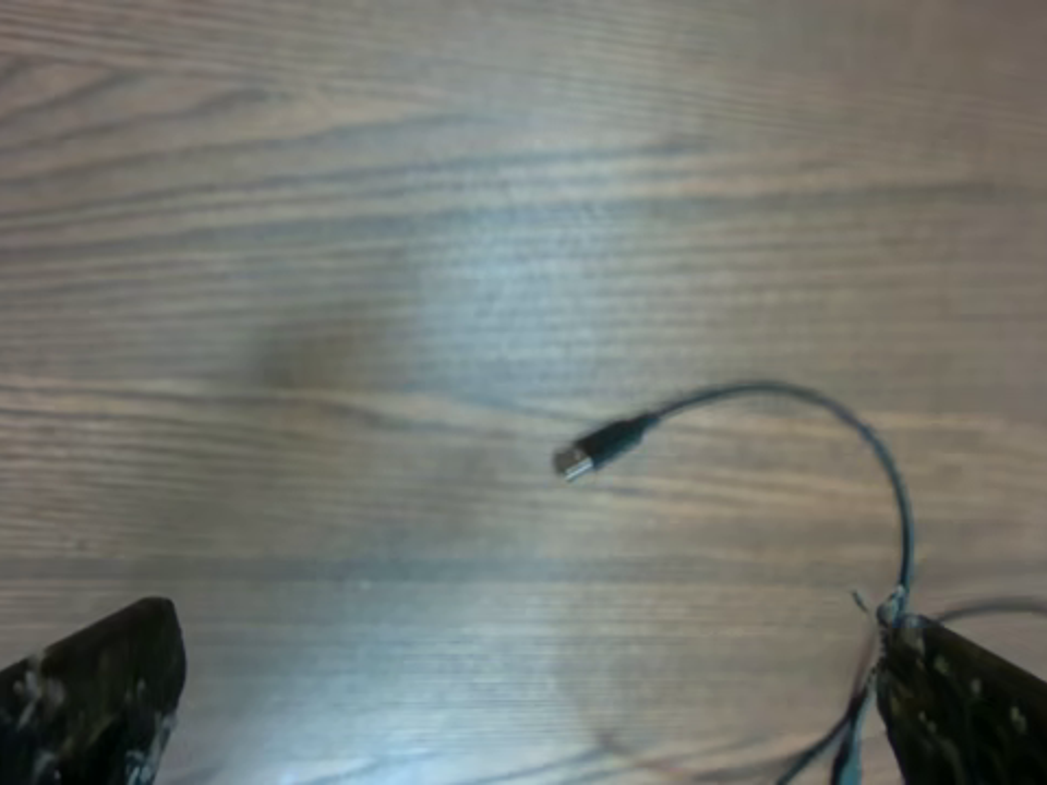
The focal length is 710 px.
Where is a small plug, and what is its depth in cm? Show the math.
Pixel: (614, 439)
Edge pixels: (556, 472), (658, 417)
Size in the image = sqrt((658 - 556)^2 + (472 - 417)^2) = 116 px
True size ≈ 5.3 cm
Distance from the camera = focal length * true size / size in the image = 710 * 5.3 / 116 = 32.4 cm
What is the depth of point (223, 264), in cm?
28.5
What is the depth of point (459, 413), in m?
0.308
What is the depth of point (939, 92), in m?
0.337
